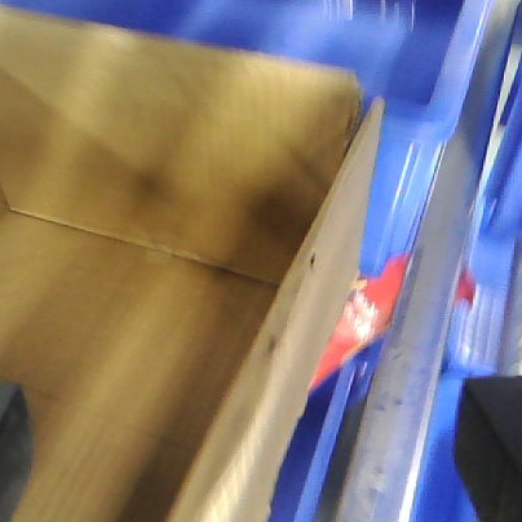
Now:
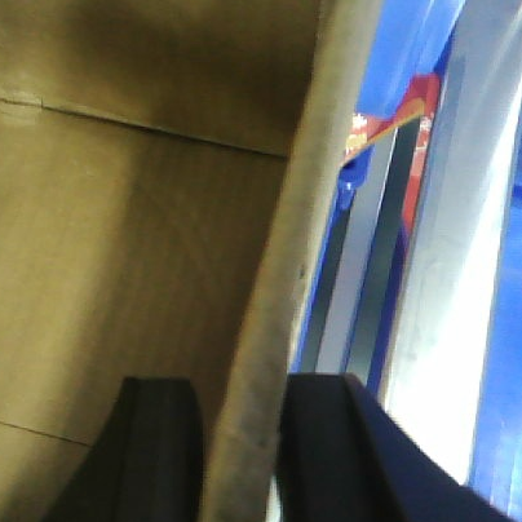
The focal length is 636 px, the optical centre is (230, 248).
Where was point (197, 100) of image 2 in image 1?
[257, 248]
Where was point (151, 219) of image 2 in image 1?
[220, 318]
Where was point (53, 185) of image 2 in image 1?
[162, 294]
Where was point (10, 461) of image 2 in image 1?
[120, 449]
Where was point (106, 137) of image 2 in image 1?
[197, 270]
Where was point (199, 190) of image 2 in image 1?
[251, 304]
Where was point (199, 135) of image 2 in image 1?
[254, 273]
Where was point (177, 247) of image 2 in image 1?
[235, 335]
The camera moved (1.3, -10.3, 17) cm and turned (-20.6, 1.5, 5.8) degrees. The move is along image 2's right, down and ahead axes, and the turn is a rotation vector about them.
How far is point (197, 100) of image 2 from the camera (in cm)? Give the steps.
In image 1: (257, 248)
Lens distortion: small
Corrected for the turn = (257, 248) rotated by (20.6, -1.5, -5.8) degrees = (229, 7)
Parallax in y = 7 - 100 = -93 px
Pixels from centre = 7 - 248 = -241 px
Depth = (focal length * move down - pixels from centre * move ahead) / parallax = (636 * (-10.3) - (-241) * 17) / (-93) = (-6550.8 - (-4097)) / (-93) = -2453.8 / (-93) = 26.4 cm
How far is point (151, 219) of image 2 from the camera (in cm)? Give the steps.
In image 1: (220, 318)
Lens distortion: small
Corrected for the turn = (220, 318) rotated by (20.6, -1.5, -5.8) degrees = (198, 88)
Parallax in y = 88 - 219 = -131 px
Pixels from centre = 88 - 248 = -160 px
Depth = (focal length * move down - pixels from centre * move ahead) / parallax = (636 * (-10.3) - (-160) * 17) / (-131) = (-6550.8 - (-2720)) / (-131) = -3830.8 / (-131) = 29.2 cm
